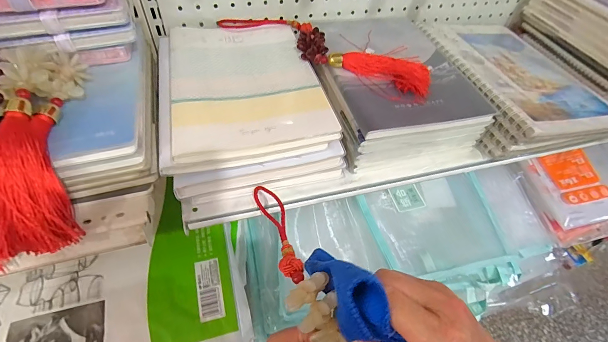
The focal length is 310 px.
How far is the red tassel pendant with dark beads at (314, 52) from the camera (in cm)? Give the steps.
Opposite edges: (219, 20), (426, 98)
Real size ~ 31.4 cm
Apparent size = sqrt((426 - 219)**2 + (98 - 20)**2) = 221 px
Distance = focal length * real size / apparent size = 310 * 31.4 / 221 = 44.0 cm
